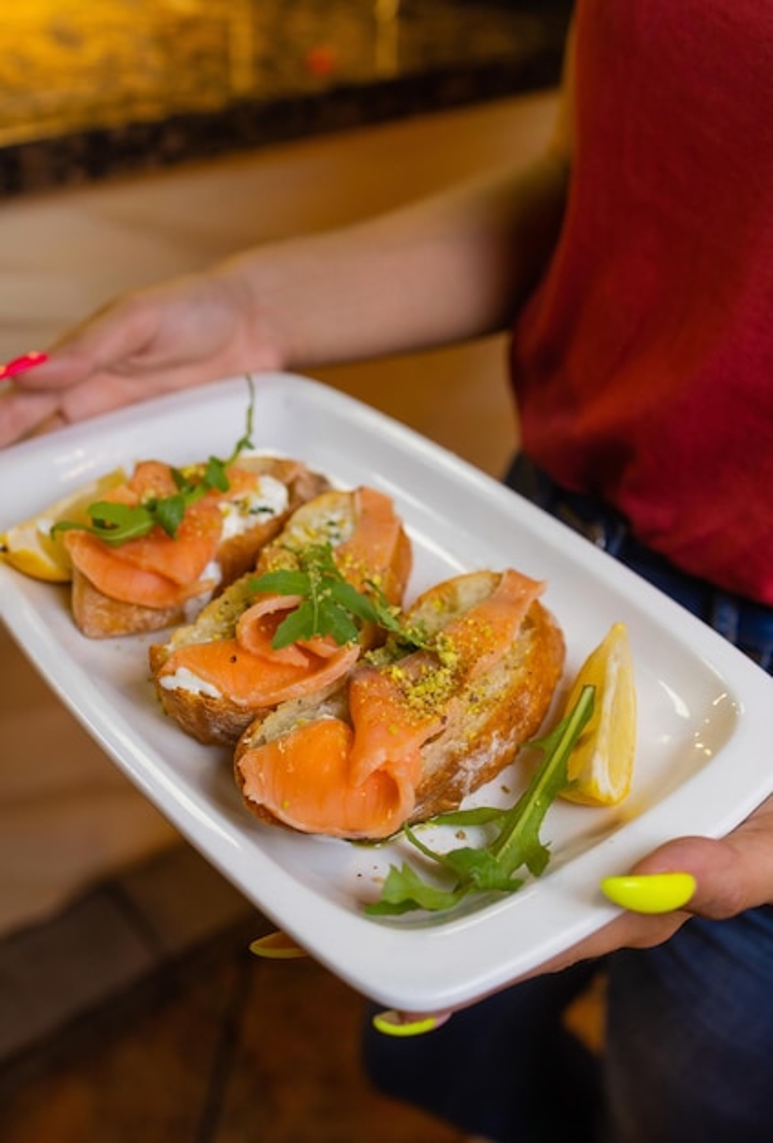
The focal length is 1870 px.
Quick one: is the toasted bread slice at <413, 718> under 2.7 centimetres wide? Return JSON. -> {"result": false}
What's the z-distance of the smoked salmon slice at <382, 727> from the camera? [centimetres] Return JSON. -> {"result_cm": 55.8}
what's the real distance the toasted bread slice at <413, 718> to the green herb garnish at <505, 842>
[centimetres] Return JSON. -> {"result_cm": 5.1}
